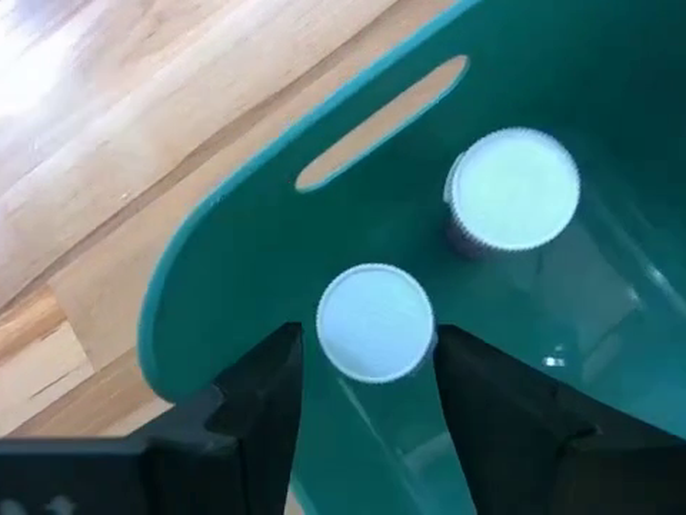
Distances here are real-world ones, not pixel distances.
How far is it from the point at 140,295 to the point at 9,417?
8.0 centimetres

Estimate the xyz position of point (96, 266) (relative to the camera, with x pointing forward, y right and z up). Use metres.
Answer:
(0.185, -0.101, -0.004)

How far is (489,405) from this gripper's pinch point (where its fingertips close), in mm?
37

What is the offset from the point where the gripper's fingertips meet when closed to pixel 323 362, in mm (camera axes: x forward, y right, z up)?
(55, -14, -17)

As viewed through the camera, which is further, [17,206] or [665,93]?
[17,206]

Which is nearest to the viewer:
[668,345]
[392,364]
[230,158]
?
[392,364]

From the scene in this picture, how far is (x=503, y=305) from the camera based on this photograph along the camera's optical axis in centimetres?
15.9

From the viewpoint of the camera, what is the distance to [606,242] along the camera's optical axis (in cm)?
15.5

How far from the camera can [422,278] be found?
163 millimetres

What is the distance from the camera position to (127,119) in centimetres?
18.7

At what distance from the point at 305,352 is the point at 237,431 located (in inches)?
4.05

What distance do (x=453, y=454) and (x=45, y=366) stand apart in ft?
0.544

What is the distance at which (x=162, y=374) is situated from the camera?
9.7cm

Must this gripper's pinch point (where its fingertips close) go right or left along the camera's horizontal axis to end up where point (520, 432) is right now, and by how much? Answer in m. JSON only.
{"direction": "right", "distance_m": 0.019}

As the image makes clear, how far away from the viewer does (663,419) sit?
150 millimetres

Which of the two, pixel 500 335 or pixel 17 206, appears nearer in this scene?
pixel 500 335

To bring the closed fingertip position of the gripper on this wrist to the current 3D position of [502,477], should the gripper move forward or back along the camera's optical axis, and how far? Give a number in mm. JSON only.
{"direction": "back", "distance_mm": 36}

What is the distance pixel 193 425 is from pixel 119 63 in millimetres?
181

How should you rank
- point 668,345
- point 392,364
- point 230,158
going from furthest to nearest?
1. point 230,158
2. point 668,345
3. point 392,364

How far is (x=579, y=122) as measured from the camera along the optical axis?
0.480 ft

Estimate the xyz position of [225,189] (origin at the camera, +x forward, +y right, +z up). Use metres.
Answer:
(0.093, -0.024, 0.014)

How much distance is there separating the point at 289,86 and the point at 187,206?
2.41 inches

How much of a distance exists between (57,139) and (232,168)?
8.1cm

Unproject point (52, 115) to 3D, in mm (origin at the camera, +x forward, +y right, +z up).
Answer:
(193, -124, 61)

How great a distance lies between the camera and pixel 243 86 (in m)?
0.181

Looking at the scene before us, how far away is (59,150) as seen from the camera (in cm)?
19.1
